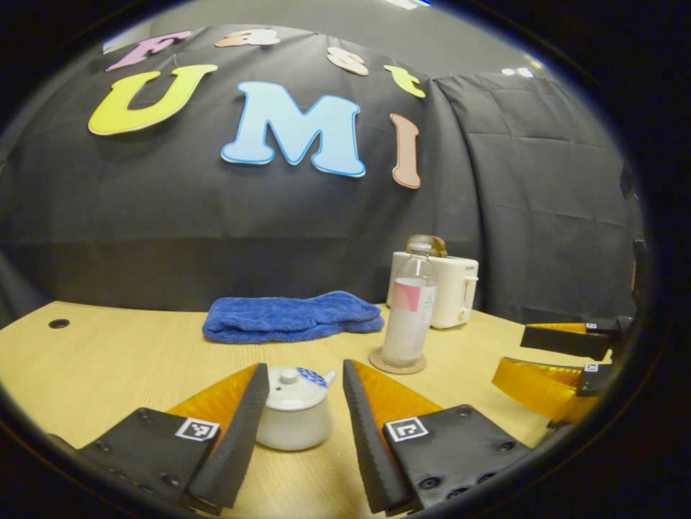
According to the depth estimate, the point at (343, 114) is 574 mm from the camera.
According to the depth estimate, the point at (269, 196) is 498 mm from the camera.
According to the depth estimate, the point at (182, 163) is 384 mm from the camera.
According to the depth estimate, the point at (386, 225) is 674 mm from the camera.
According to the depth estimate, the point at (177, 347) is 271 mm from the camera.
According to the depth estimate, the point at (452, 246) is 784 mm from the camera.
